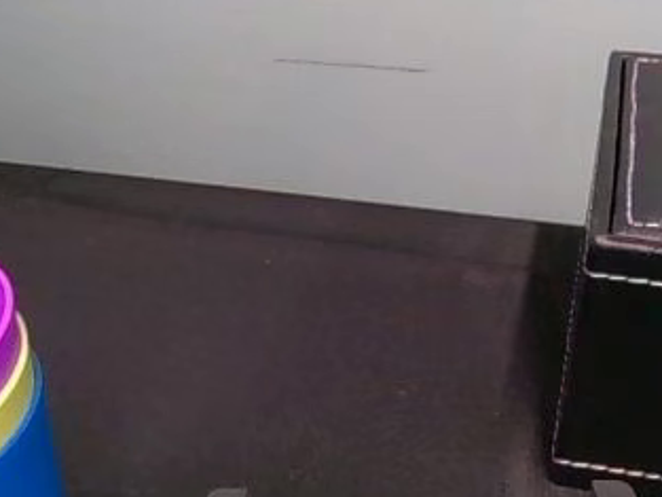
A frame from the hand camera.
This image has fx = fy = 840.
**Question:** What's the depth of the point at (347, 259) in this frame?
[a] 36.6 cm
[b] 53.3 cm
**Answer:** [a] 36.6 cm

**Question:** From the camera, how far is the point at (434, 28)?
[a] 41.2 cm
[b] 61.2 cm
**Answer:** [b] 61.2 cm

**Question:** Given the point at (218, 299) and the point at (548, 208), return the one closer to the camera.
[a] the point at (218, 299)
[b] the point at (548, 208)
**Answer:** [a] the point at (218, 299)

**Question:** The point at (111, 140) nearer to the lens than the point at (89, 229)?
[a] No
[b] Yes
**Answer:** [a] No

